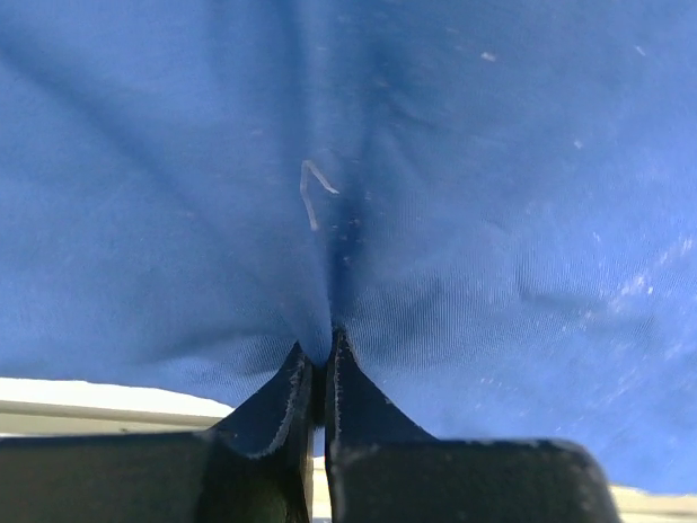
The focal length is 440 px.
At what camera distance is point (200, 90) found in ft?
0.309

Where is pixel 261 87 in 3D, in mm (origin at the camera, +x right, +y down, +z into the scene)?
(-19, -37, 95)

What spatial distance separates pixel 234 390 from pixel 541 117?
12.2 cm

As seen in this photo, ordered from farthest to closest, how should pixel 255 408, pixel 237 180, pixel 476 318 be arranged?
pixel 476 318 > pixel 237 180 > pixel 255 408

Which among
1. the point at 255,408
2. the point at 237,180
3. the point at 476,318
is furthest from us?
the point at 476,318

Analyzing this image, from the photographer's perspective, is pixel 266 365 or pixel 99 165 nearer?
pixel 99 165

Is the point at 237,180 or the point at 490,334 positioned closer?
the point at 237,180

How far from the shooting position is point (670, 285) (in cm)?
13.1

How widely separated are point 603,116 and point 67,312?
0.152m

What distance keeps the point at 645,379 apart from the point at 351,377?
4.94 inches

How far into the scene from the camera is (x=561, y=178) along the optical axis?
112 millimetres

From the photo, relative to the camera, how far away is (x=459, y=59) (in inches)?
3.70

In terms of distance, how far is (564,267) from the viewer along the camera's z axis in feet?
0.413

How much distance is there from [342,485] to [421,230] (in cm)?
9.2

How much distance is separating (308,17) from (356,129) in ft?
0.082

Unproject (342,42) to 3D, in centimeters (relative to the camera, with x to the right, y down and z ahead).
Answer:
(-0.1, -4.5, 9.1)

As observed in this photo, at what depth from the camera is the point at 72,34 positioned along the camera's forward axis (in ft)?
0.281

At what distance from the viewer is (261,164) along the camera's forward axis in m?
0.105

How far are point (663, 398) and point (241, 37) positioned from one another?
0.192 meters

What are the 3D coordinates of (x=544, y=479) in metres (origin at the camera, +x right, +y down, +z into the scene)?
(0.014, 0.016, 0.031)

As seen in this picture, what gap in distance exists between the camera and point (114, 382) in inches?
5.78

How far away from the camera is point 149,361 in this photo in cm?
14.0
